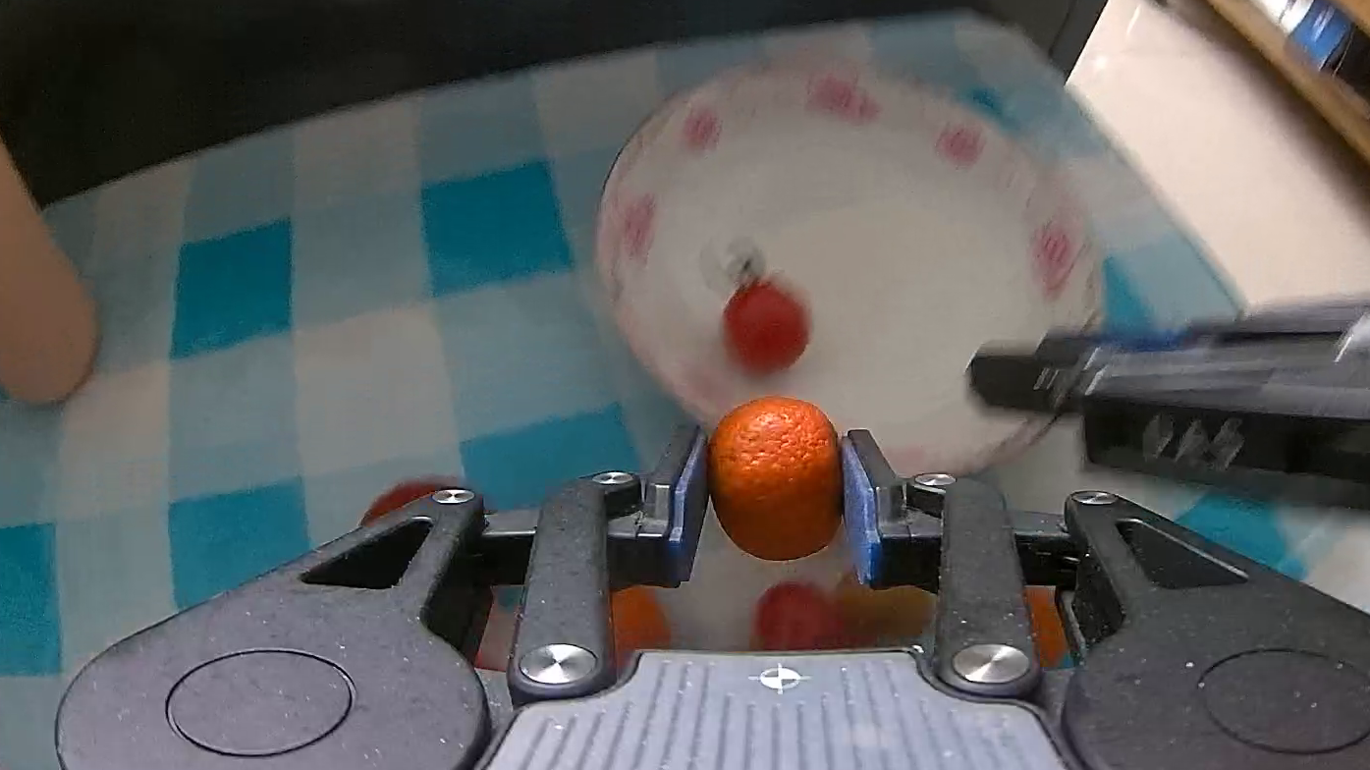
**Compared to 1 centimetre, is the red tomato @ (767, 320) wider?
Options: Yes | No**
Yes

**Say the depth of the red tomato @ (767, 320).
Options: 24 centimetres | 36 centimetres**
24 centimetres

